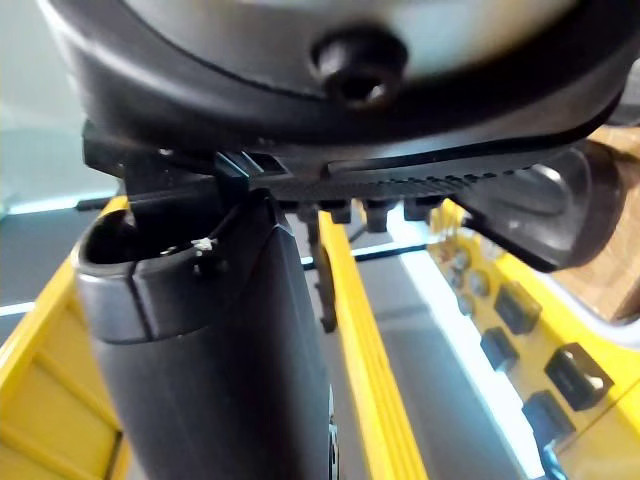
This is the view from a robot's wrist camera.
The point at 204,280 is how far from the point at 246,188? I need it in inches.
1.2 inches
The point at 371,154 is how far from the point at 593,164? I need it in inches.
11.0 inches
The point at 170,402 is how far from the point at 586,293? I need it in inches.
15.3 inches
Which is farther away in this picture, the point at 586,293 or the point at 170,402?
the point at 586,293
From the camera, how far is the point at 246,188? I need it in inches.
2.9 inches
